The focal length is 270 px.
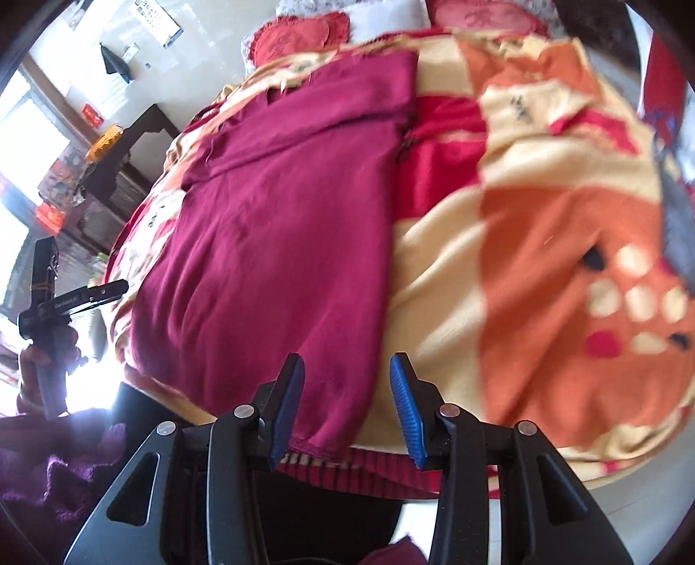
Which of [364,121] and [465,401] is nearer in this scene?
[465,401]

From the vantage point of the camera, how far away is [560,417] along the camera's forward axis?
4.24 inches

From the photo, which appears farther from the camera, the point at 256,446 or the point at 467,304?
the point at 467,304

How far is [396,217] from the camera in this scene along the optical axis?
197 millimetres

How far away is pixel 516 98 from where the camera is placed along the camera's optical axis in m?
0.206

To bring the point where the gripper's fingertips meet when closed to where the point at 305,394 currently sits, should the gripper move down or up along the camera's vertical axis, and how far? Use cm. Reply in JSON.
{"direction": "down", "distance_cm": 2.4}

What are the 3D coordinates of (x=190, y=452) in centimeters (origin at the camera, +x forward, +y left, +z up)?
(6.0, 4.8, -4.9)

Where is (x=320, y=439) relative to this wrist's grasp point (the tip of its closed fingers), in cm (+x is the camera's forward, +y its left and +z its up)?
(0.3, 1.7, -4.6)

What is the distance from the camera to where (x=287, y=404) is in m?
0.084

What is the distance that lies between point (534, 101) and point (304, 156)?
292mm

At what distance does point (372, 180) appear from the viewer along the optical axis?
212mm

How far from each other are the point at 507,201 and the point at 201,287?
30.0 cm

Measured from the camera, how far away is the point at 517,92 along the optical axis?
0.676 ft

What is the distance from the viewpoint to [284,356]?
18.4 centimetres

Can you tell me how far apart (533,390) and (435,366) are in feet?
0.211

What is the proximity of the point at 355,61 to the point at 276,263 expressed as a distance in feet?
1.060

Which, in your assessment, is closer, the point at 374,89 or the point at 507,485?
the point at 507,485

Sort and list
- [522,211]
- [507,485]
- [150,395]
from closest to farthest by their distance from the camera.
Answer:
[507,485], [522,211], [150,395]

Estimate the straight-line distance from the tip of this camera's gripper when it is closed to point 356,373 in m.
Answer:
0.015

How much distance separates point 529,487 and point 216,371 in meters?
0.227

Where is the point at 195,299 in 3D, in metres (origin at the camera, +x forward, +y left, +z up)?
(0.251, 0.162, -0.008)

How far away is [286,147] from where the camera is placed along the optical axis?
31.8cm

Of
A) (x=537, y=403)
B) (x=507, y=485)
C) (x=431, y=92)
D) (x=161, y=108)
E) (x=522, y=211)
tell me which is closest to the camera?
(x=507, y=485)

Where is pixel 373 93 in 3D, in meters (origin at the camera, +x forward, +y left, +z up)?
(0.255, -0.031, 0.238)

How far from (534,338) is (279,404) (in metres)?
0.145

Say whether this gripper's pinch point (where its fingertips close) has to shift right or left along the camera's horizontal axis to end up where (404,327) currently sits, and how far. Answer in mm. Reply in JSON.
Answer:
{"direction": "right", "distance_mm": 31}

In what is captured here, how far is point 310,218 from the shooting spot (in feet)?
0.755
